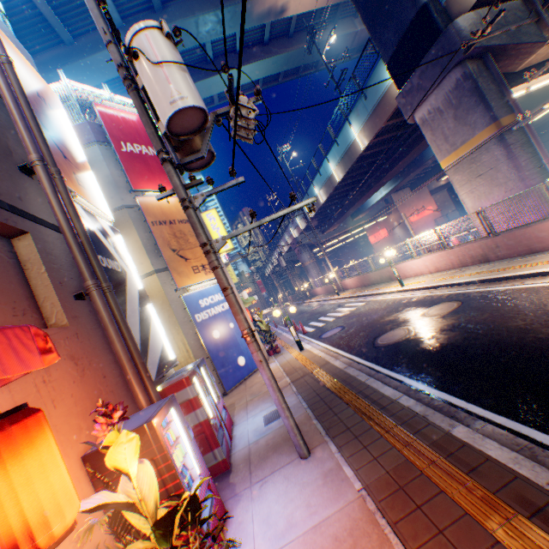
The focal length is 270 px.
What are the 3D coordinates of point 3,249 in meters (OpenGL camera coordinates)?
(-3.99, 0.37, -4.03)

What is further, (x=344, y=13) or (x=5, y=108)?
(x=344, y=13)

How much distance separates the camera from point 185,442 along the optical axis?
425 cm

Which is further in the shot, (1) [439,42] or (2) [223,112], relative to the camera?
(1) [439,42]

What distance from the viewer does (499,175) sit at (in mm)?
11422

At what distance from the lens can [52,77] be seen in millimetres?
19062

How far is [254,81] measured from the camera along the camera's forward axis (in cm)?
2777

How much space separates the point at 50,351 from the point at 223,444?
4.87 metres

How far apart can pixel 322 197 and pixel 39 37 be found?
24451 millimetres

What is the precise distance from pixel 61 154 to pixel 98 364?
17.3ft

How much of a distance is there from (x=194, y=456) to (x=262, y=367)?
1.68 m

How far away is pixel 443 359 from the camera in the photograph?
20.5ft

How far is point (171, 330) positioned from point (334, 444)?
7976 millimetres

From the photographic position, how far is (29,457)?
192 cm

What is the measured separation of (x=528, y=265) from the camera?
9.02 m

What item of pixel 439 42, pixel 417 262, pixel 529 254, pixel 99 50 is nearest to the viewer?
pixel 529 254

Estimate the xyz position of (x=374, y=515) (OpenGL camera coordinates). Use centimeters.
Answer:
(116, -280, -320)

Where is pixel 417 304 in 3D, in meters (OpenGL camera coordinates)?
(6.01, -1.28, -11.55)

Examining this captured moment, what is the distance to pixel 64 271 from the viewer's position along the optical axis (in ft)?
15.7

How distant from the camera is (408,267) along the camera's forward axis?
55.5 ft

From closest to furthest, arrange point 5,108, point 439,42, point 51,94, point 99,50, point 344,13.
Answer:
point 5,108 → point 51,94 → point 439,42 → point 99,50 → point 344,13

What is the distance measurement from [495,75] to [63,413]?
16.5 m

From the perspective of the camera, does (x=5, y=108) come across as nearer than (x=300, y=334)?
Yes
